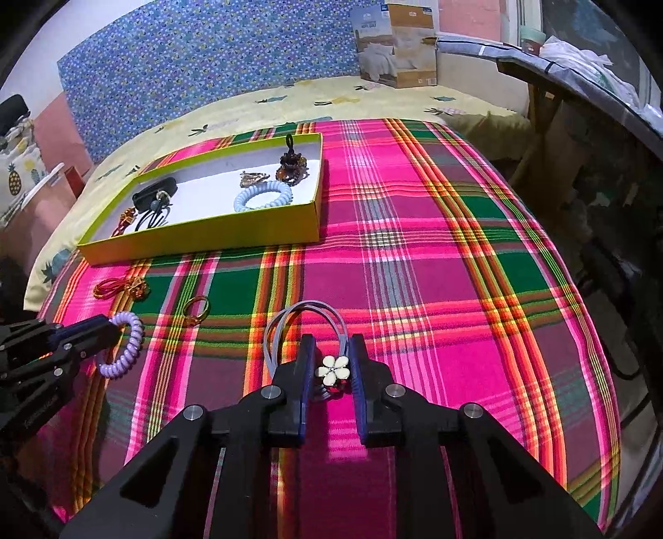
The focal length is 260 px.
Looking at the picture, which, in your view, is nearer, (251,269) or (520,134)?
(251,269)

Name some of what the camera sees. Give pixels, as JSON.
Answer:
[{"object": "grey elastic hair band", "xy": [306, 319]}]

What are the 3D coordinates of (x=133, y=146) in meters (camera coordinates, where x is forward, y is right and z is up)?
(0.852, -0.976, 0.657)

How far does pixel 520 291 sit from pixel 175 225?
25.2cm

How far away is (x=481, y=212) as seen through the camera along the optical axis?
19.2cm

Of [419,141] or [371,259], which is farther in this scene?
[419,141]

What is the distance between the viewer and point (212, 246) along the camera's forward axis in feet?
0.595

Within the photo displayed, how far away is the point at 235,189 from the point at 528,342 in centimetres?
28.8

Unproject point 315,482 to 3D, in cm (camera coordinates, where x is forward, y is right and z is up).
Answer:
(8.5, -0.6, -8.9)

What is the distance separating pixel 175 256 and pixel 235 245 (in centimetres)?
6.4

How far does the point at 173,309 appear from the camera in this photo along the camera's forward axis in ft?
0.510

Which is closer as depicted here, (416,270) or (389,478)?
(389,478)

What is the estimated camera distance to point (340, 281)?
0.520 feet

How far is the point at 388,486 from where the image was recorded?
0.081 m

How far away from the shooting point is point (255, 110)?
84.2 centimetres

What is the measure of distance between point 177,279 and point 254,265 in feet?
0.216

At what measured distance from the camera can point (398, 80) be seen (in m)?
0.993

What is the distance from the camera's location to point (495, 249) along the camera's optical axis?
0.165 meters
